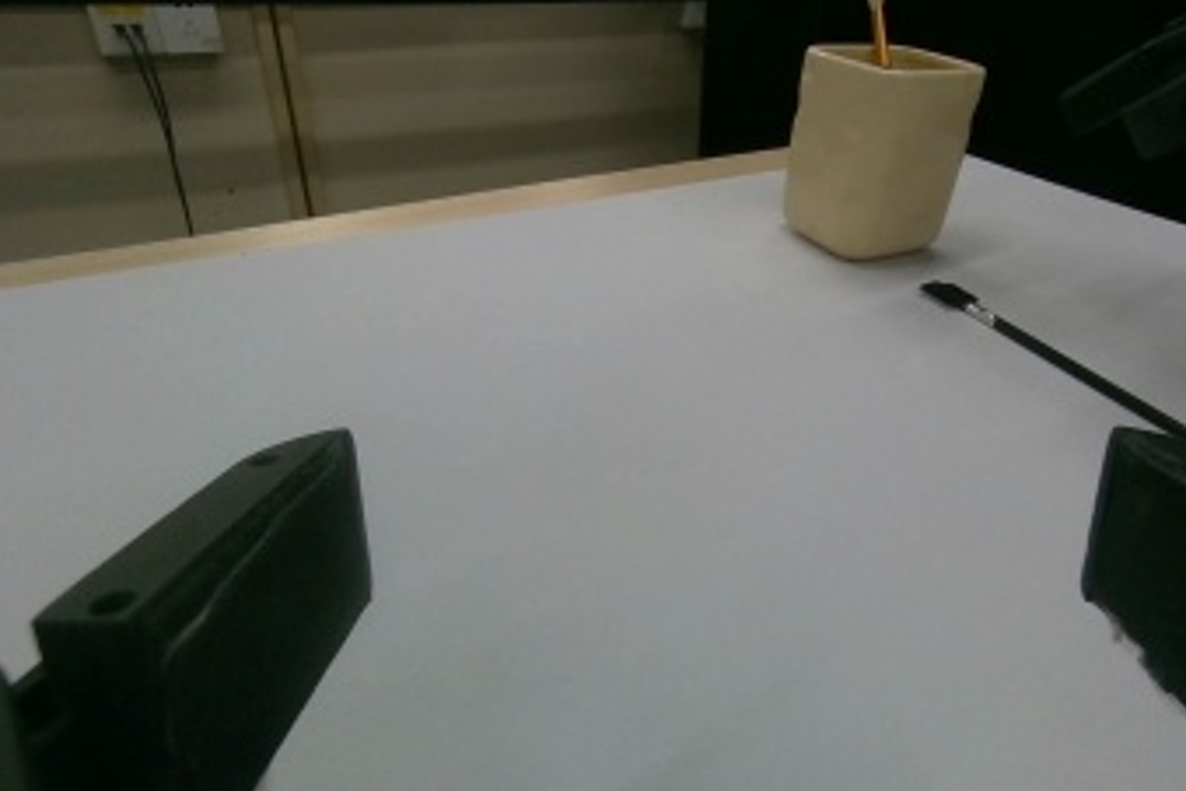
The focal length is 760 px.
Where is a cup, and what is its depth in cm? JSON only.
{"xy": [879, 127], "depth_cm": 41.4}
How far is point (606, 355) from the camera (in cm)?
35.4
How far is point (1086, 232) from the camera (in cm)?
53.5
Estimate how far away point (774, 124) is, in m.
1.325
